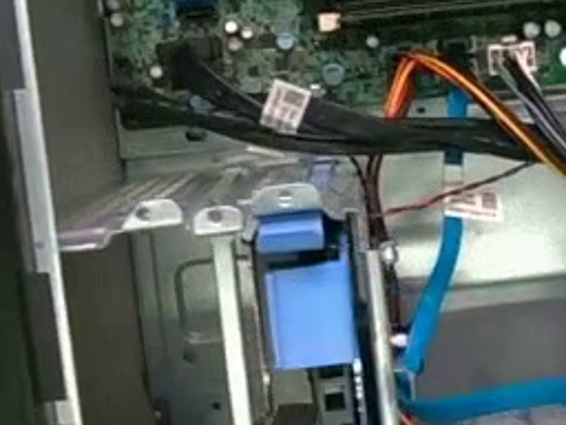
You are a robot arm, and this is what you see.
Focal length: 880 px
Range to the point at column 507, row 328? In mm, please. 392 mm.
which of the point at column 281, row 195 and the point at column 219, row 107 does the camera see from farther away The point at column 219, row 107.
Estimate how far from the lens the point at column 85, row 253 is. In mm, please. 322 mm.
